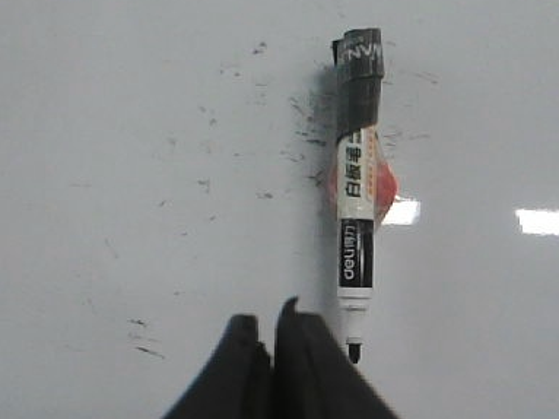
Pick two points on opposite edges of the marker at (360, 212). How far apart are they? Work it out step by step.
Real size ≈ 13.3 cm
Edge pixels: (357, 30), (363, 338)
Apparent size = √((363 − 357)² + (338 − 30)²) = 308 px
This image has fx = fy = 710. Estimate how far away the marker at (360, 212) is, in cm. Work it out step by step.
Distance from the camera = focal length × real size ÷ apparent size = 710 × 13.3 ÷ 308 = 30.7 cm
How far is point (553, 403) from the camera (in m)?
0.312
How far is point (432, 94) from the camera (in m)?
0.321
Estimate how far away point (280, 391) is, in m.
0.107
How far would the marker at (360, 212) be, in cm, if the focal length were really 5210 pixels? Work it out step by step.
Distance from the camera = focal length × real size ÷ apparent size = 5210 × 13.3 ÷ 308 = 225.0 cm
